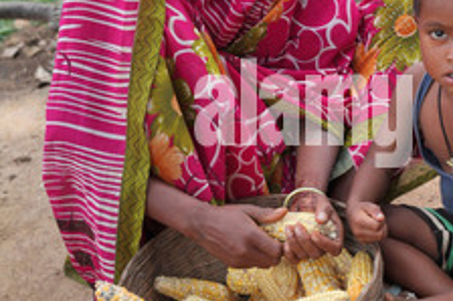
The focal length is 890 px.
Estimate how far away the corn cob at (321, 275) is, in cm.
261.3
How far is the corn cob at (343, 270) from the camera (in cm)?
268.9
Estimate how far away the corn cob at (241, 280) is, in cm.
273.4
